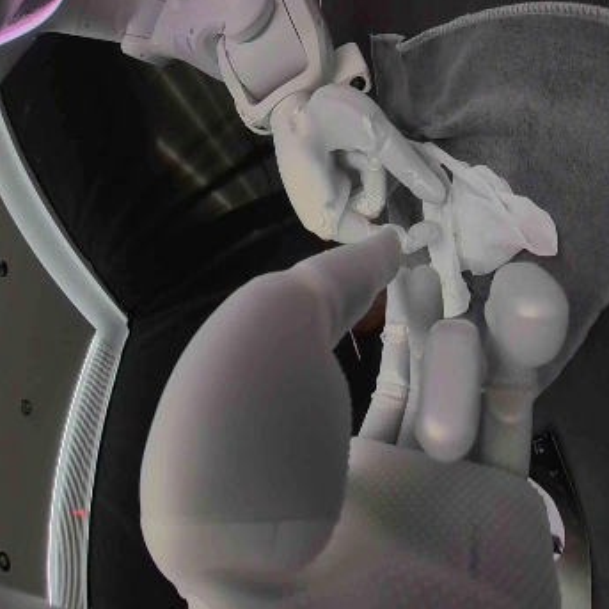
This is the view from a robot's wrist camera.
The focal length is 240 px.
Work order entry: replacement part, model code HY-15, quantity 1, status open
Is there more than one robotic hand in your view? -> Yes, two are visible.
Using depth, how far is the spot at column 545, row 233 from the spot at column 499, row 251? A rough figure will do. -> About 47 mm.
The spot at column 517, row 196 and the spot at column 483, row 221: which one is nearer to the camera? -> The spot at column 517, row 196.
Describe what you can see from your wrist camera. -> A large pale robotic hand fills the foreground, with its thumb and fingers reaching up the view. Beyond it, a second white robotic hand reaches down near a crumpled, thin white piece of material. Dark grey fabric lies to the right, with a glossy black area and a grey panel to the left.
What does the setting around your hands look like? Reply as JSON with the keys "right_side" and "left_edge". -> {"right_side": "dark grey fabric with a stitched edge", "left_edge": "grey panel with a bright, light-coloured border"}
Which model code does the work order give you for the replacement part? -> HY-15
